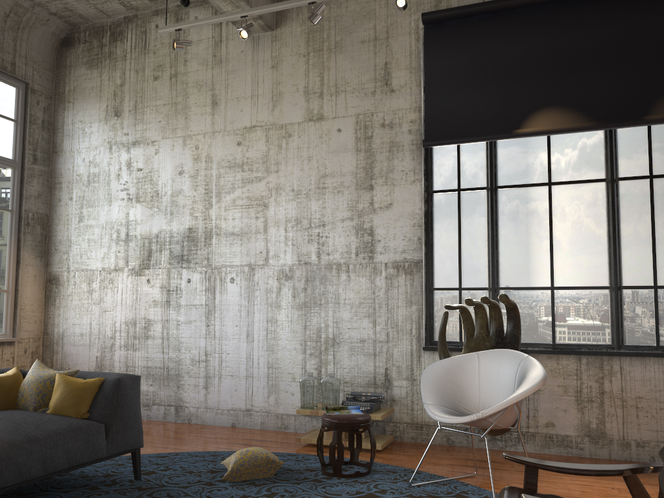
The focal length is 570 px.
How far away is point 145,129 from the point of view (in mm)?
7411

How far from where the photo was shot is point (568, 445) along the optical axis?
17.6ft

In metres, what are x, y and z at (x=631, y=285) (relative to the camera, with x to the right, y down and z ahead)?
(2.81, 0.17, 5.38)

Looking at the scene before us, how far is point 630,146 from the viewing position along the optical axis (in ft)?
18.0

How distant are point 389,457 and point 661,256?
312 centimetres

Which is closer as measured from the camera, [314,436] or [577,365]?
[577,365]

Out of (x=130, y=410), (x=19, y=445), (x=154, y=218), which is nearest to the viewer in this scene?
(x=19, y=445)

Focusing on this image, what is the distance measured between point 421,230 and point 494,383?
2018 mm

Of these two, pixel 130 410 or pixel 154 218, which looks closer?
pixel 130 410

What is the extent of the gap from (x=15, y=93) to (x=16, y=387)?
486 cm

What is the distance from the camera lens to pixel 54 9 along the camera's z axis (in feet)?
24.7

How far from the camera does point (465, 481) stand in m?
4.50

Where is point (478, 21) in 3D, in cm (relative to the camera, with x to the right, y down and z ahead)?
(152, -256, 596)

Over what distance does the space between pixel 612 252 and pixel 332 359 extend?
9.85ft

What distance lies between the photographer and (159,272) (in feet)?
23.5

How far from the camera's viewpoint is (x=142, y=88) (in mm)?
7484

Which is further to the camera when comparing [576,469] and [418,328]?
[418,328]

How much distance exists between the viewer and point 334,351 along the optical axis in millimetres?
6261

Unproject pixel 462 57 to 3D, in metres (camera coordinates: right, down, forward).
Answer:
(1.36, -2.19, 5.99)

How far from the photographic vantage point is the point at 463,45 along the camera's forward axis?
19.6ft

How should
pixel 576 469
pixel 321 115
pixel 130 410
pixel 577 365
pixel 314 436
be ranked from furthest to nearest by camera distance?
pixel 321 115 → pixel 314 436 → pixel 577 365 → pixel 130 410 → pixel 576 469

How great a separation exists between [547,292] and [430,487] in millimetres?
2359

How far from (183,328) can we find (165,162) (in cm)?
211
